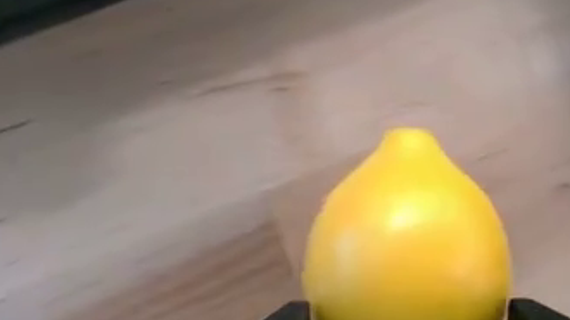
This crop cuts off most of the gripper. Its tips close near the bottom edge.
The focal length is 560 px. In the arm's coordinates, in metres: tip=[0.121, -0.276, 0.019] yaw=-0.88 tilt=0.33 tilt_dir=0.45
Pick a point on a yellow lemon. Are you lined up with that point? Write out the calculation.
Yellow lemon: at (406, 265)
Spot straight below the gripper: (419, 317)
Offset right in the picture ≈ -0.003 m
Offset up in the picture ≈ 0.010 m
Picture right, in the arm's axes = (cos(yaw), sin(yaw)) = (cos(-0.88), sin(-0.88)) = (0.637, -0.771)
Picture up, in the arm's axes = (-sin(yaw), cos(yaw)) = (0.771, 0.637)
Move = offset right × picture right + offset up × picture up = -0.003 × (0.637, -0.771) + 0.010 × (0.771, 0.637) = (0.006, 0.009) m
New position = tip + move = (0.121, -0.276) + (0.006, 0.009) = (0.127, -0.267) m
Length of the move = √(0.006² + 0.009²) = 0.011 m
Lined up (within 0.02 m)? 0.011 < 0.02, so yes
